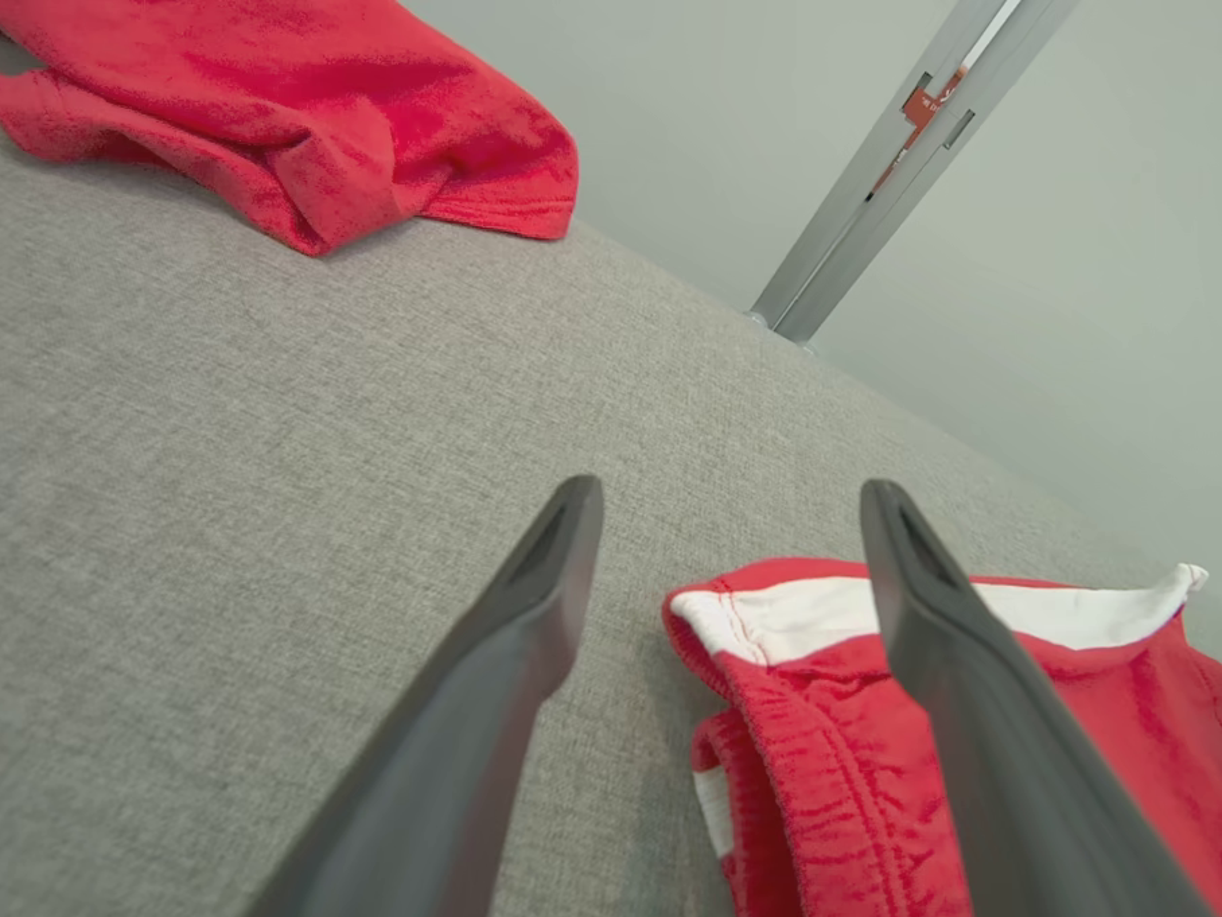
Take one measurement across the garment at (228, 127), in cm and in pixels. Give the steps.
True size ≈ 19.0 cm
Endpoints: (3, 127), (561, 127)
Apparent size = 561 − 3 = 558 px
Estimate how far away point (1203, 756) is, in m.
0.267
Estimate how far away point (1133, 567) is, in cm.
39.9
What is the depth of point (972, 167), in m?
0.590
